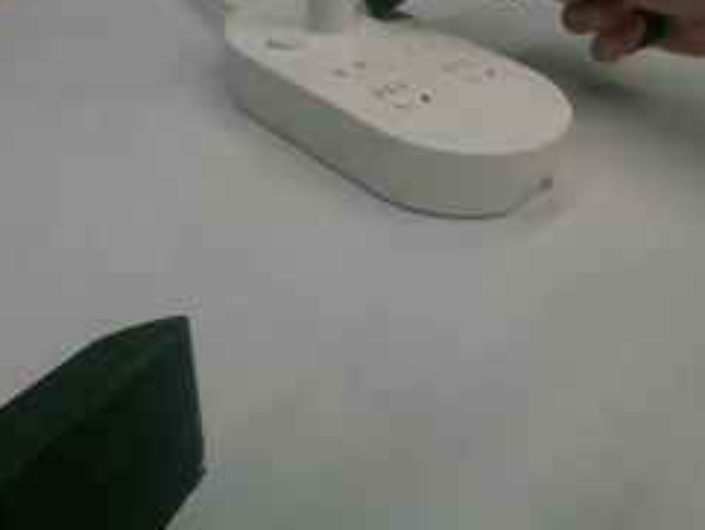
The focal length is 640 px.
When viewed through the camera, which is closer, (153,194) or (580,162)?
(153,194)

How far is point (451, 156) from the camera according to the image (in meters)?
0.23

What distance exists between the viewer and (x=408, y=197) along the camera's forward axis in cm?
25.2

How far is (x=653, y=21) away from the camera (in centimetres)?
30.9

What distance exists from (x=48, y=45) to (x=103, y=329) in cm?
21.2

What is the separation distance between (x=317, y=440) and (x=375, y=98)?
14.6cm

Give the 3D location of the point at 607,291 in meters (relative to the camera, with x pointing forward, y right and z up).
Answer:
(0.224, 0.094, -0.010)

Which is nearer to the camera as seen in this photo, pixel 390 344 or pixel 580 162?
pixel 390 344

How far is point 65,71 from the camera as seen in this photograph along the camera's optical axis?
0.34 m

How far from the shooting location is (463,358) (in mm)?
199

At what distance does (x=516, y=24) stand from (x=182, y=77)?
214mm

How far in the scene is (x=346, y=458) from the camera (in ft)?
0.56

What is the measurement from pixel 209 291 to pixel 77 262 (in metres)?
0.05

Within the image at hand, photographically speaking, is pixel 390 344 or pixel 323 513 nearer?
pixel 323 513

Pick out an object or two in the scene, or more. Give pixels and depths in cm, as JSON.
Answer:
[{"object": "round button", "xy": [288, 42], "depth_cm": 29.4}]

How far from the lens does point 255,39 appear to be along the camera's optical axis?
0.989 ft

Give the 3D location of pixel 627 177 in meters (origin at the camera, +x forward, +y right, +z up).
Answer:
(0.281, 0.127, 0.041)

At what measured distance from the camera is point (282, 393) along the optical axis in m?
0.19
